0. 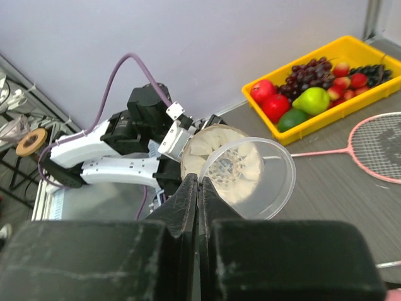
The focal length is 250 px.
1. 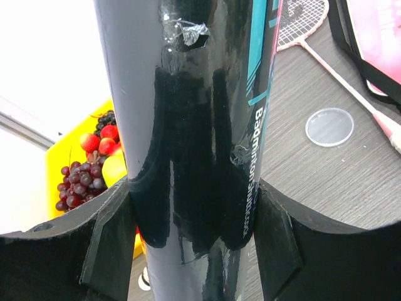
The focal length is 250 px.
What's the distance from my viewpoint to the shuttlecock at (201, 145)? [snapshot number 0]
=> The z-distance from the camera to the shuttlecock at (201, 145) is 213 millimeters.
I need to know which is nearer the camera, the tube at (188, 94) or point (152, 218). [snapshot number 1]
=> Between the tube at (188, 94) and point (152, 218), the lens is nearest to the tube at (188, 94).
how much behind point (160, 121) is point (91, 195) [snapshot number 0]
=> Behind point (160, 121), at a greater camera distance, sits point (91, 195), by 401 millimeters.
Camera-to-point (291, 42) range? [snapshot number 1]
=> The camera sees point (291, 42) at a depth of 481 millimeters.
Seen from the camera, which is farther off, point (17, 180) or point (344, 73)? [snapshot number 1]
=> As for point (17, 180) and point (344, 73), the farther away is point (17, 180).
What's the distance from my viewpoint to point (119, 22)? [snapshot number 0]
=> From where the picture was taken, point (119, 22) is about 626 millimeters away.
